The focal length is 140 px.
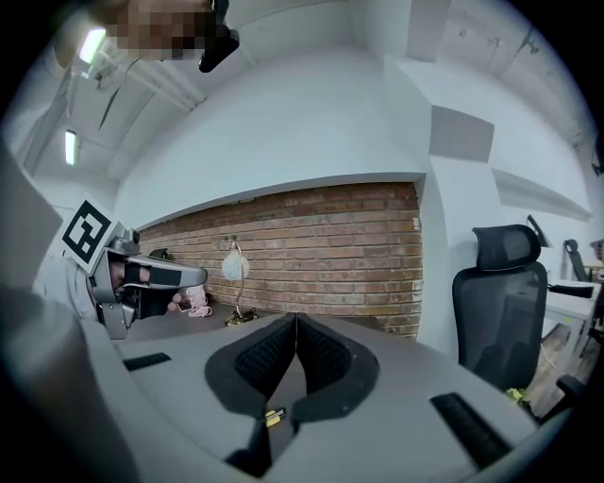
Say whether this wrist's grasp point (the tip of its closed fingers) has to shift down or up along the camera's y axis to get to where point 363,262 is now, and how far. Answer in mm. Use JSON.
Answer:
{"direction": "down", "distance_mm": 45}

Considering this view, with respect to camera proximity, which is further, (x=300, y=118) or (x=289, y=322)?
(x=300, y=118)

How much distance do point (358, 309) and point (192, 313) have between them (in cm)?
87.2

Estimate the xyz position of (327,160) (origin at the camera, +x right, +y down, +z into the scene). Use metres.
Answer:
(0.128, -0.374, 0.592)

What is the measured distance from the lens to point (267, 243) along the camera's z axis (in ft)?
2.609

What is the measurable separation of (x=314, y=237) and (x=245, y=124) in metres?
0.845

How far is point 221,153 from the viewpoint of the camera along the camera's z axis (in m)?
0.764

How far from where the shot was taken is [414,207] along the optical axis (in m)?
0.600

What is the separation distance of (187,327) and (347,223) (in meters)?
0.915

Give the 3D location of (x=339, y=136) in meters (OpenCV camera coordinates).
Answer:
(0.190, -0.516, 0.584)

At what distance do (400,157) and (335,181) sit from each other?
1.074 feet

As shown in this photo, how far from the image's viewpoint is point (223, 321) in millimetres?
605

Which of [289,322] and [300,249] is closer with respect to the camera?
[289,322]

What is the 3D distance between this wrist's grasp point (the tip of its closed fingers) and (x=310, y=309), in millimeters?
673

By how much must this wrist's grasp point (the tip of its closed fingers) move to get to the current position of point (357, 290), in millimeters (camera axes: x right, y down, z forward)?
(288, 180, 547)

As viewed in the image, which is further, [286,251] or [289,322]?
[286,251]

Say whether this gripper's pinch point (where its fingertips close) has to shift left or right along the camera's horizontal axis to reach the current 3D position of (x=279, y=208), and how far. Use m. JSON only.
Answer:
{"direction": "left", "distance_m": 0.107}

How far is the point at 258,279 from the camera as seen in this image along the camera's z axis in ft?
2.615

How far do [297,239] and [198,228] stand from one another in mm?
803

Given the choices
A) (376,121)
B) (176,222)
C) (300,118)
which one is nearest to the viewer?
(376,121)

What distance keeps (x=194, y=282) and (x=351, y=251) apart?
2.122 ft

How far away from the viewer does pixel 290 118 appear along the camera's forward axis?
2.150ft

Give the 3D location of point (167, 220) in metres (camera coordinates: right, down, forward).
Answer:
(-1.214, -0.206, 1.021)

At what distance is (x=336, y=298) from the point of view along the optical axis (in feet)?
2.218

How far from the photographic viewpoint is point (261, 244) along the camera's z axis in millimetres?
805

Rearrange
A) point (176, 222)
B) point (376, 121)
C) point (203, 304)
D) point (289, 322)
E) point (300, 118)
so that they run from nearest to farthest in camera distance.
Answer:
1. point (289, 322)
2. point (376, 121)
3. point (300, 118)
4. point (203, 304)
5. point (176, 222)

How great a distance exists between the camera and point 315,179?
61.5 cm
